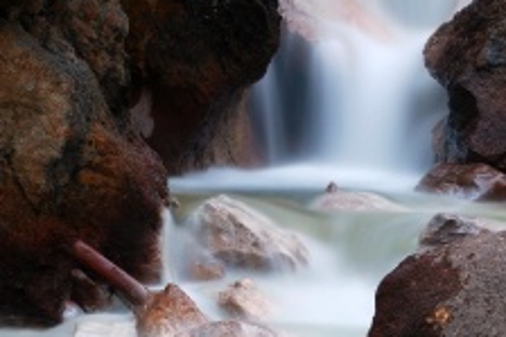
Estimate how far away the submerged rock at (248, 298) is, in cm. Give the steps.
Edges: (217, 303), (271, 303)
Physical size ≈ 29.9 cm
Apparent size = 271 - 217 = 54 px
Focal length ≈ 1360 px
Depth = focal length · physical size / apparent size = 1360 · 29.9 / 54 = 753.0 cm
